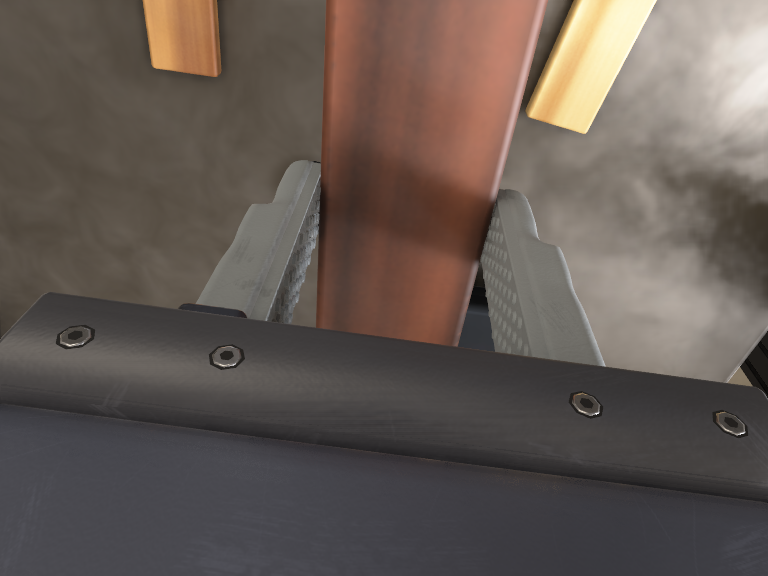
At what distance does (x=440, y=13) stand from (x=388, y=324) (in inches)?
3.71

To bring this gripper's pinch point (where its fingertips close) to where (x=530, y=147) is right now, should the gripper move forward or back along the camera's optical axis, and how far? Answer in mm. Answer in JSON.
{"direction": "forward", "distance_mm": 262}

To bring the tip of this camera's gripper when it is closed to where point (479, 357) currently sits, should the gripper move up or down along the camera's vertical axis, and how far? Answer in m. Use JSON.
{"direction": "down", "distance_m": 0.036}

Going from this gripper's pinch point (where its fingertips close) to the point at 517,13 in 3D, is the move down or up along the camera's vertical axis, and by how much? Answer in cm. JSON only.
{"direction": "up", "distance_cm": 3.5}

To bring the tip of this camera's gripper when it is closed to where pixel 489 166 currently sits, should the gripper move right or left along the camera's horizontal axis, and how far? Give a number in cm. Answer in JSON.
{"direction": "right", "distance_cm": 2.2}

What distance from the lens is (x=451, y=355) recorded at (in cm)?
7.8

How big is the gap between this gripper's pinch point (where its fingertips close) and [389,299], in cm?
3.1

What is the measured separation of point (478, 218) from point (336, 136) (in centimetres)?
4.6

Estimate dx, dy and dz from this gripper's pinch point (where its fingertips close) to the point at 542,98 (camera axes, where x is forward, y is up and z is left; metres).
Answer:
(0.226, 0.115, -0.111)

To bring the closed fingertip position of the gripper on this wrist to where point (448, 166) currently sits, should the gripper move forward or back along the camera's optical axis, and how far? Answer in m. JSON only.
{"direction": "back", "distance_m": 0.022}

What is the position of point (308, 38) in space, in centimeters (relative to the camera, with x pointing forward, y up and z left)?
(38.4, 18.4, 5.6)

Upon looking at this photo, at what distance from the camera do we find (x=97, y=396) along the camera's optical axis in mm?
64

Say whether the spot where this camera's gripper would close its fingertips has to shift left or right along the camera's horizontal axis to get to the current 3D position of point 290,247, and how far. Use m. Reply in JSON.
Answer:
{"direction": "left", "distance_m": 0.028}

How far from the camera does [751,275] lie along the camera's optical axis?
1.596 ft

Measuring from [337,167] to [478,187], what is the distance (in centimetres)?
3.9

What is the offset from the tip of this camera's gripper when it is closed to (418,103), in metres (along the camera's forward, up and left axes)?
(-0.032, 0.020, -0.002)

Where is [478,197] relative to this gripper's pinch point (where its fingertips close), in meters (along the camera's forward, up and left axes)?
(-0.017, -0.001, -0.020)

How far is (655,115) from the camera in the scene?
40.3cm

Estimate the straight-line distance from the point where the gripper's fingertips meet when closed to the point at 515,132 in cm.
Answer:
29.1

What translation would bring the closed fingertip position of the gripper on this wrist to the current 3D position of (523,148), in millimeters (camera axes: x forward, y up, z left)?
(263, 88, -107)
